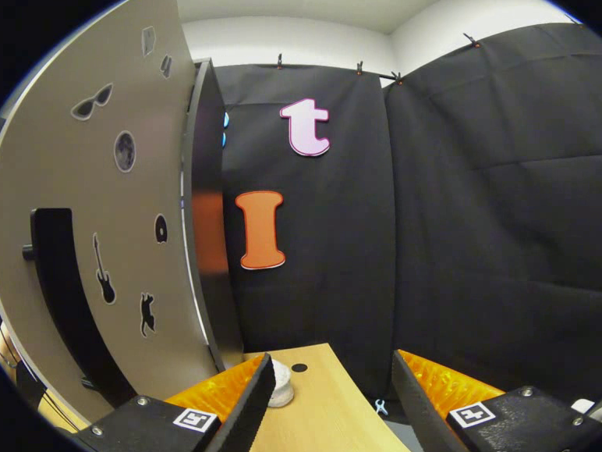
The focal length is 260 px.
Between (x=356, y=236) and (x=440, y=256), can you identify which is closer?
(x=440, y=256)

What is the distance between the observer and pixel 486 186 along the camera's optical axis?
64.7cm

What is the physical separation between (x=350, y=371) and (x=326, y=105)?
57.53 inches

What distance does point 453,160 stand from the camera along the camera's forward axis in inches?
30.41

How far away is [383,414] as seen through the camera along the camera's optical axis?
965 millimetres

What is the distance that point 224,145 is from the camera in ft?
3.02

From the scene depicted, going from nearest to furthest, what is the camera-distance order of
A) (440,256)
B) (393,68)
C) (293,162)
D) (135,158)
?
(135,158)
(440,256)
(293,162)
(393,68)

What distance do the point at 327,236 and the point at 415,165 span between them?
517 millimetres

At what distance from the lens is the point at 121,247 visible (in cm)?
21.1

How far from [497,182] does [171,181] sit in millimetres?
874

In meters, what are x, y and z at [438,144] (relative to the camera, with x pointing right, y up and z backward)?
(0.531, 0.378, -0.833)

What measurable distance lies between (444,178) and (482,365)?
82.4 cm

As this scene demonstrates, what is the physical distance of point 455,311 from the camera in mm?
751

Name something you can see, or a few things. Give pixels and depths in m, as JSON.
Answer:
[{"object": "wooden table", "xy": [328, 432], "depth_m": 0.427}]

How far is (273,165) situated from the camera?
0.97 m

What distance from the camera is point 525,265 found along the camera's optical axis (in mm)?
510

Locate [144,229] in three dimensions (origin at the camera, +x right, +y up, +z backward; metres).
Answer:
(-0.200, -0.002, -0.273)

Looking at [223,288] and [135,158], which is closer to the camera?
[135,158]
